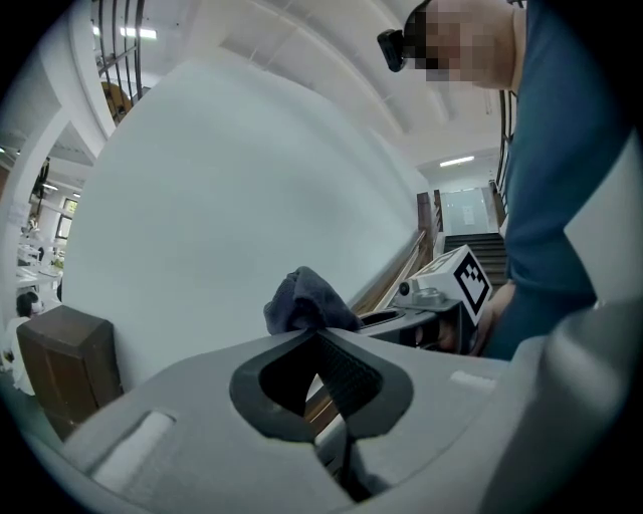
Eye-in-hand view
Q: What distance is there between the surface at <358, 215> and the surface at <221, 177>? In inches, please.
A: 22.4 inches
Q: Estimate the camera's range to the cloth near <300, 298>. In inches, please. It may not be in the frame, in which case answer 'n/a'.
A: 4.3 inches
